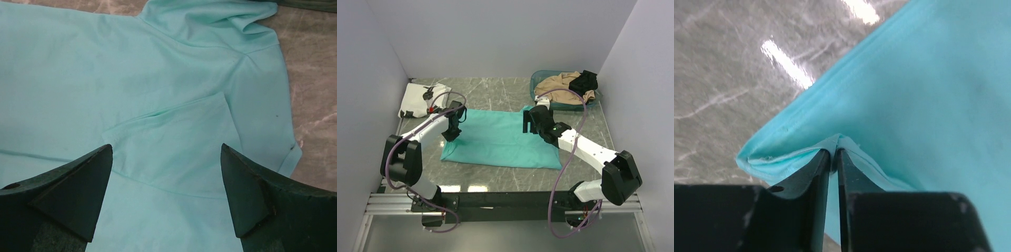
The distance from the spot at (299, 236) to the sleeve folded inward at (174, 142) is 20.9 centimetres.
The camera depth at the sleeve folded inward at (174, 142) is 26.5 centimetres.
The direct distance between the spot at (283, 56) and the spot at (189, 93) works out to 12.6 centimetres.
Between the spot at (172, 119) and the spot at (299, 236), the lens is nearest to the spot at (299, 236).
In camera coordinates, the spot at (93, 85) has a depth of 27.1 centimetres.
